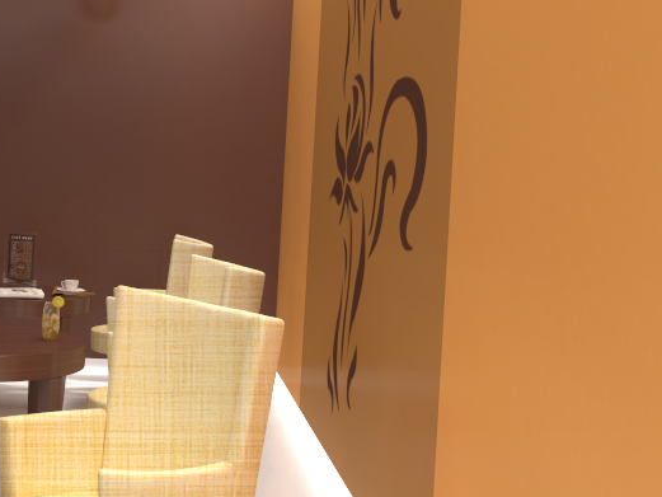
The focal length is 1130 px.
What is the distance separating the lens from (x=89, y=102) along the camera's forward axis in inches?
298

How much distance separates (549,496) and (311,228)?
3.94 meters

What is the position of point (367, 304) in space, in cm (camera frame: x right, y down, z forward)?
(14, 22, 446)

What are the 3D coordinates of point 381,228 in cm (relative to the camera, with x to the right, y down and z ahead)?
(19, -8, 425)

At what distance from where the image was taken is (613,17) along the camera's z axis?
2141 millimetres

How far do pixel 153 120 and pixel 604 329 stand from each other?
5.88m

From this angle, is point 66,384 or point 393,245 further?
point 66,384

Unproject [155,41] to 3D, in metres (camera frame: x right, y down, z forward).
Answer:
(-1.20, -1.42, 7.63)

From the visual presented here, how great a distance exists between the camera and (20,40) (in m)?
7.44

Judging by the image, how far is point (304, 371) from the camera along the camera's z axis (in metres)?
6.24

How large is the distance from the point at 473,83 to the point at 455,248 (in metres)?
0.46

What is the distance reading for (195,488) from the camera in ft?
8.22

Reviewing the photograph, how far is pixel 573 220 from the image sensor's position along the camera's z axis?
2.30m

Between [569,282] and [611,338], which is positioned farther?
[569,282]

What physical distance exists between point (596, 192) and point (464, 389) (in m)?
0.98

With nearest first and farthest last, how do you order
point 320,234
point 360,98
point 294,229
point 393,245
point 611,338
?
point 611,338
point 393,245
point 360,98
point 320,234
point 294,229

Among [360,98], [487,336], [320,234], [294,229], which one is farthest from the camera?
[294,229]

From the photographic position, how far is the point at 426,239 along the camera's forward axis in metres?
3.54

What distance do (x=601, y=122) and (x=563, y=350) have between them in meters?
0.47

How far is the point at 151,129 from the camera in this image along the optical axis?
766 cm

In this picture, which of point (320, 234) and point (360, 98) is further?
point (320, 234)

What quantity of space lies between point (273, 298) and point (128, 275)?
3.34ft

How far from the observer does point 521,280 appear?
261 cm
